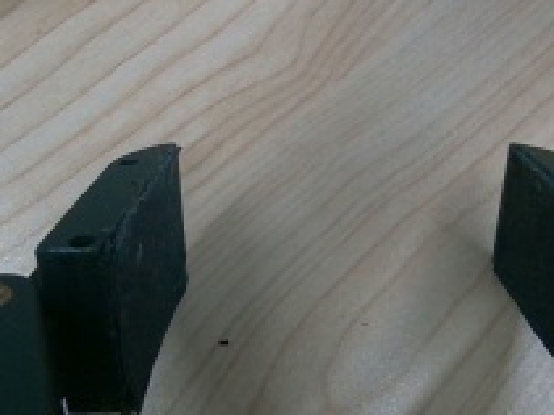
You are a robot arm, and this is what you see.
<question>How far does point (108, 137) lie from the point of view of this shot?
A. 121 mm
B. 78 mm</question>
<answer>A. 121 mm</answer>
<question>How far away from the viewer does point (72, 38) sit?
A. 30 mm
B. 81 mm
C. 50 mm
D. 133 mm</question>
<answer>D. 133 mm</answer>
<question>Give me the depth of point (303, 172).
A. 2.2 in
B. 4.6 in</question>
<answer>B. 4.6 in</answer>
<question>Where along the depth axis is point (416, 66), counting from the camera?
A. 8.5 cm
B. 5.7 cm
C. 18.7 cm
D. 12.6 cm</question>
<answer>D. 12.6 cm</answer>
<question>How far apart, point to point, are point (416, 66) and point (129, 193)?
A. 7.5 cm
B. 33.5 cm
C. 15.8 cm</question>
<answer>A. 7.5 cm</answer>
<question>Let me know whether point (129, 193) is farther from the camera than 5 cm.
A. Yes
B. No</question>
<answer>A. Yes</answer>
